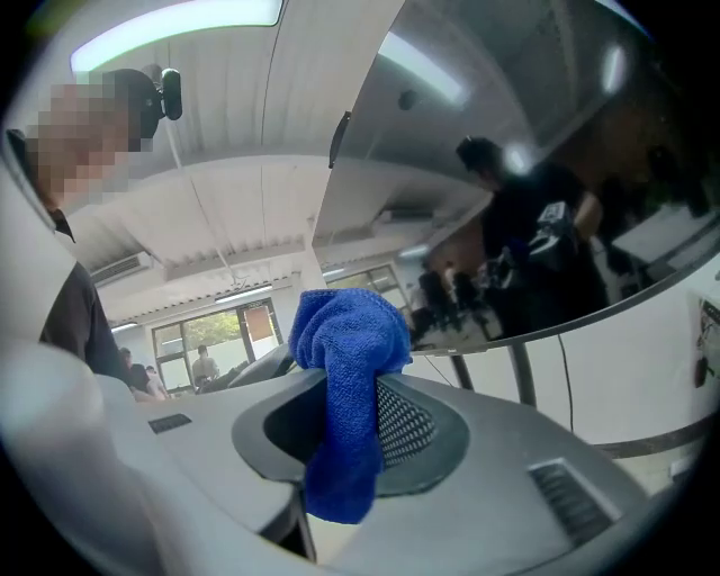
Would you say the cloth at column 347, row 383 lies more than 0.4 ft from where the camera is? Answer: no
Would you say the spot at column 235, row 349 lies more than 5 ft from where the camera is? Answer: yes
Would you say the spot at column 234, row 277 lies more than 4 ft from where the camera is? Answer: yes
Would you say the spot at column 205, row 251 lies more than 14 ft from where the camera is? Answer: no
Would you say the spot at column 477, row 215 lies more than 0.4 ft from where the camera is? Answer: yes
